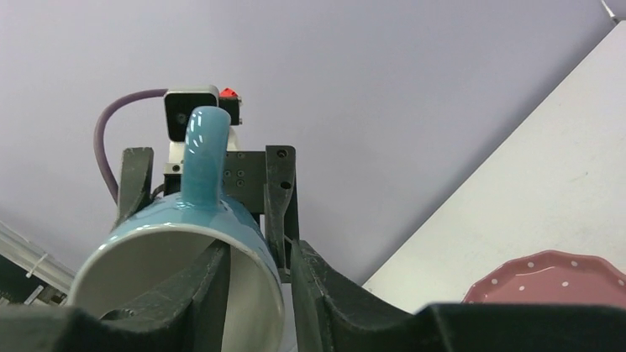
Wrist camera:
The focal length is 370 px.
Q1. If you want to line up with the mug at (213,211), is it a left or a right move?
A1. I'm going with left.

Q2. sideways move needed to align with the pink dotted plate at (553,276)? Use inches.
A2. Maybe 13.2 in right.

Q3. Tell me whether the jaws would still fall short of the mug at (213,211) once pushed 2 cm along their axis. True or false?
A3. false

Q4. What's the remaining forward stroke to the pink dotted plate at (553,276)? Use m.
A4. Approx. 0.118 m.

